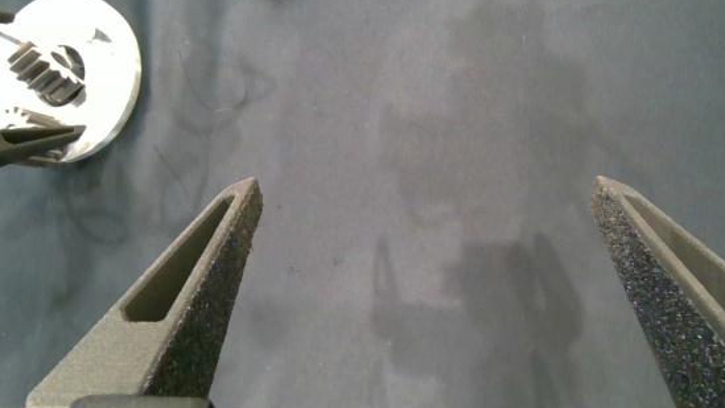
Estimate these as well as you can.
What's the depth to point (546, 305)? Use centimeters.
25.5
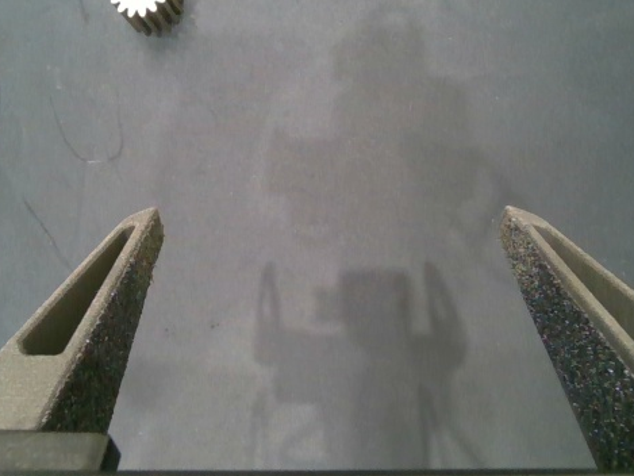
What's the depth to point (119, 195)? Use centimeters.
29.5
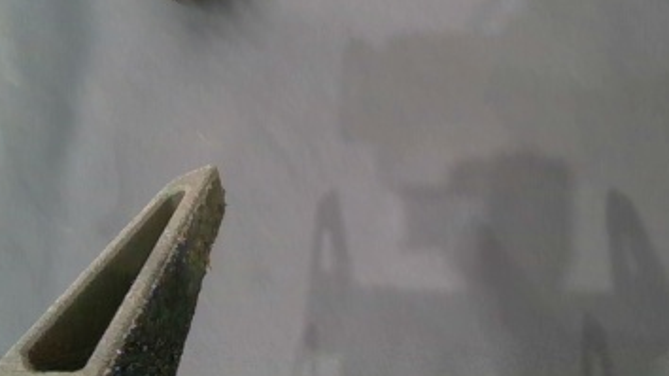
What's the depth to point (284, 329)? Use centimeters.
23.2
